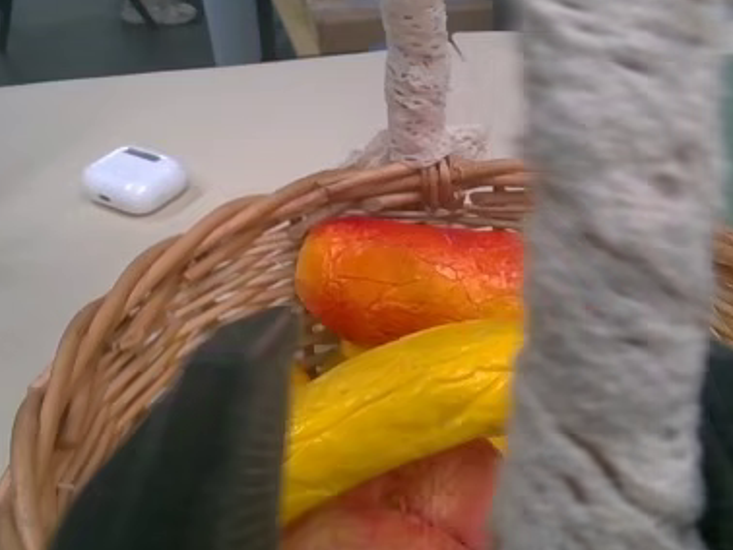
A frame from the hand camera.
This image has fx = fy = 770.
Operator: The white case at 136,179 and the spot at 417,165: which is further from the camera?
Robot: white case at 136,179
